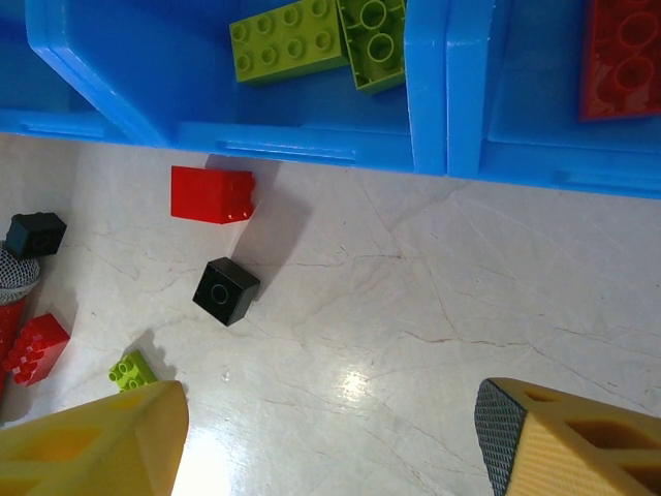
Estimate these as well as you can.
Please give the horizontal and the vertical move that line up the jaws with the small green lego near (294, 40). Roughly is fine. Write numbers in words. left two centimetres; up eight centimetres
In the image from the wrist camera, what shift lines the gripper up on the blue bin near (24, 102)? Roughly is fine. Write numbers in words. left twenty-one centimetres; up four centimetres
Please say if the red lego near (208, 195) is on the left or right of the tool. left
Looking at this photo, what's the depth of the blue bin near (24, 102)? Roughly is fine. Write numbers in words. twenty-eight centimetres
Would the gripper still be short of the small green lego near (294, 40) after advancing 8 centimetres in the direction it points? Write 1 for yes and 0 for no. 1
